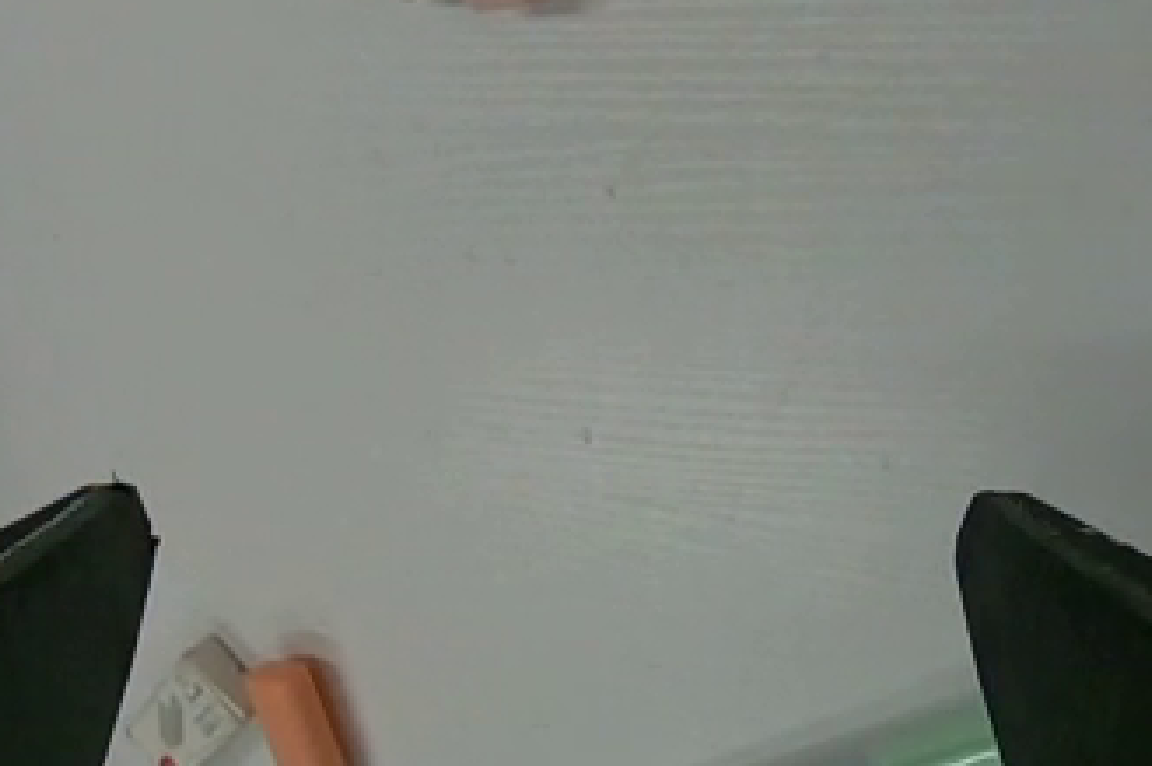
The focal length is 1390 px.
Would the whitish eraser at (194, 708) be narrow enough to fit between fingers spread 0.02 meters apart? Answer in JSON.
=> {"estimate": false}
In which horizontal direction must the whitish eraser be translated to be centred in the frame? Answer in JSON.
=> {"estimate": "right"}
